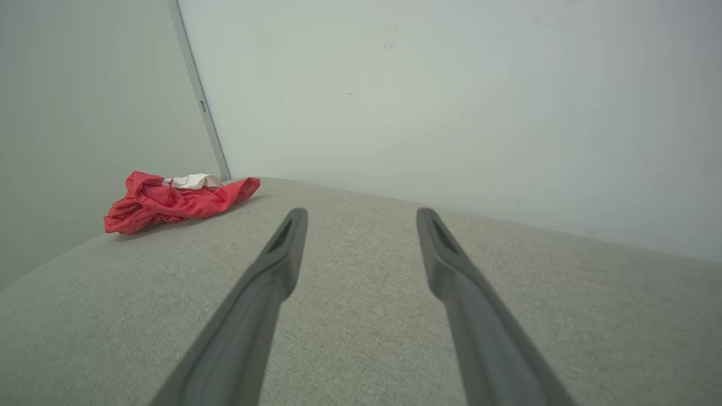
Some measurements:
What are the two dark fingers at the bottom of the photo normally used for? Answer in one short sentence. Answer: They are used to grip and pick up objects.
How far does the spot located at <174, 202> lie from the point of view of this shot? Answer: About 0.437m from the camera.
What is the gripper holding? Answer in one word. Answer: Nothing
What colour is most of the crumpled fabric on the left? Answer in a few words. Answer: Bright red
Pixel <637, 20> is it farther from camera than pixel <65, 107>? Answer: no
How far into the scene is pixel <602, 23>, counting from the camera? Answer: 0.378m.
